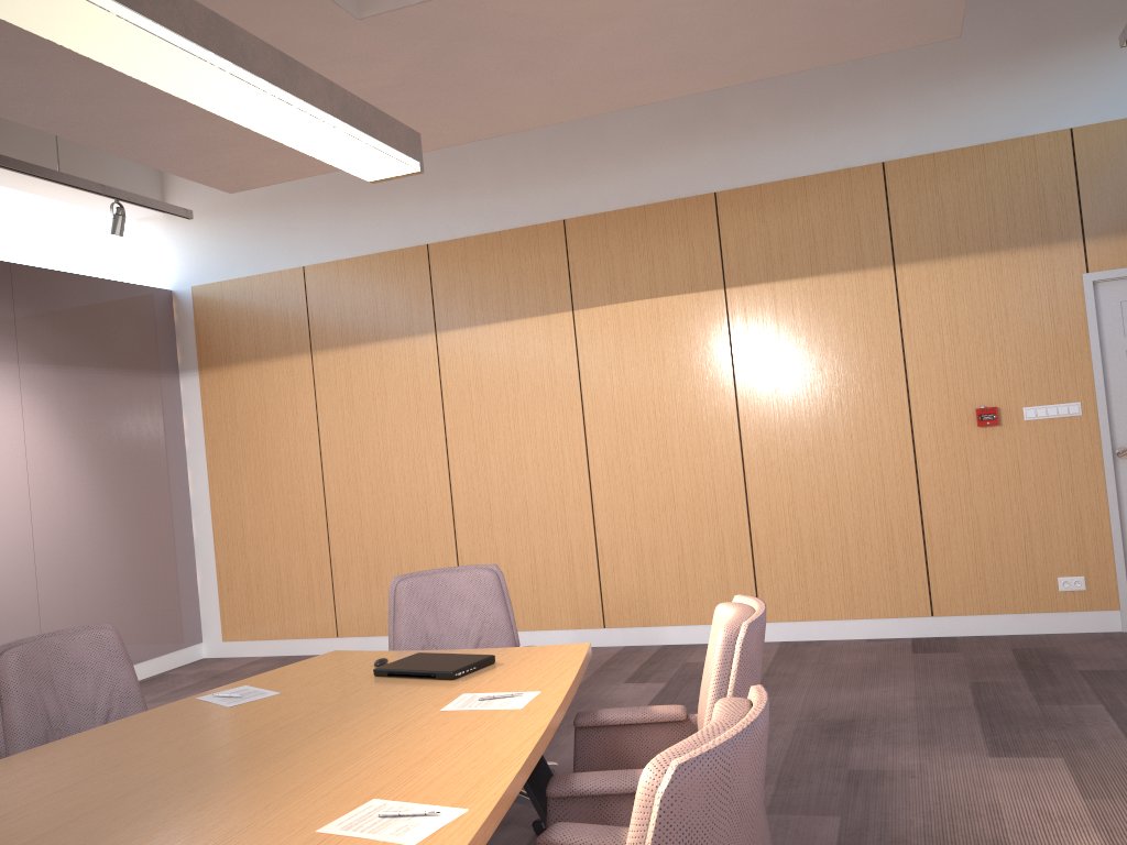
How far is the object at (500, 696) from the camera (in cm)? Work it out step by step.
Edge pixels: (478, 698), (523, 694)
Actual span ≈ 12.3 cm
Span in the image = √((523 - 478)² + (698 - 694)²) = 45 px
Focal length ≈ 980 px
Distance from the camera = focal length · actual span / span in the image = 980 · 12.3 / 45 = 267.9 cm
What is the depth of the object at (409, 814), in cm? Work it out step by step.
Edge pixels: (377, 814), (441, 813)
Actual span ≈ 12.0 cm
Span in the image = √((441 - 377)² + (814 - 813)²) = 64 px
Distance from the camera = focal length · actual span / span in the image = 980 · 12.0 / 64 = 183.8 cm
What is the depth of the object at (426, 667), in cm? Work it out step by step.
Edge pixels: (374, 673), (494, 656)
Actual span ≈ 38.8 cm
Span in the image = √((494 - 374)² + (673 - 656)²) = 121 px
Distance from the camera = focal length · actual span / span in the image = 980 · 38.8 / 121 = 314.2 cm
